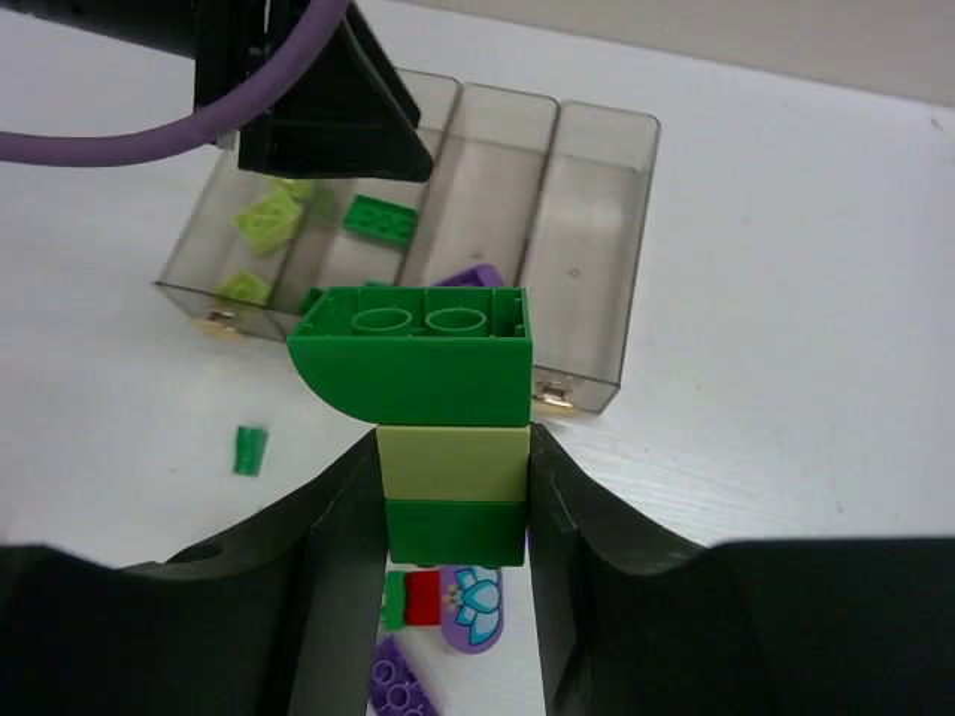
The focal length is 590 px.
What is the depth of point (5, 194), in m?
0.495
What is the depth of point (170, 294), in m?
0.404
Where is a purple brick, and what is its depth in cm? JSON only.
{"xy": [399, 694], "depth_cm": 34.7}
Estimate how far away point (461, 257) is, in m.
0.473
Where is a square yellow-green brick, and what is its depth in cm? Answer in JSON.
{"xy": [429, 463], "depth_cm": 12.8}
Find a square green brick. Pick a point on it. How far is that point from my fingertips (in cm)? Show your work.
Where the fingertips would meet: pixel (459, 438), depth ≈ 14.9 cm
Square green brick: pixel (266, 224), depth ≈ 46.1 cm
Forward = object depth - fingertip depth = 46.1 - 14.9 = 31.2 cm
Right of the fingertips ≈ -16.3 cm
Down from the fingertips ≈ -12.7 cm
Distance = √(forward² + right² + down²) = √(31.2² + (-16.3)² + (-12.7)²) = 37.4 cm
